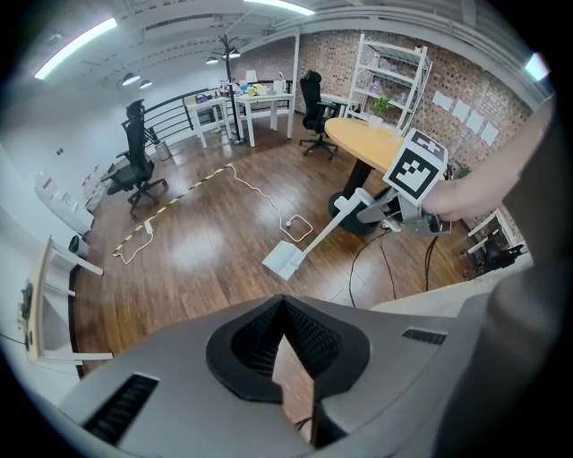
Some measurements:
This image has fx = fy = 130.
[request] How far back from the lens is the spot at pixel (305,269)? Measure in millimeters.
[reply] Estimated at 958 mm.
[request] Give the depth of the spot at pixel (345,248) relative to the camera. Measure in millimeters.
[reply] I'd say 1056 mm.
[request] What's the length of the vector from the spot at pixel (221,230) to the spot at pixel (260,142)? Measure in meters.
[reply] They're about 1.688 m apart.
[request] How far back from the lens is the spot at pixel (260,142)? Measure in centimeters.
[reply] Estimated at 201.0 cm.
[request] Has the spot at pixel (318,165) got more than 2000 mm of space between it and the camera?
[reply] no
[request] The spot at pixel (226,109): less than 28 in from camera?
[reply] no
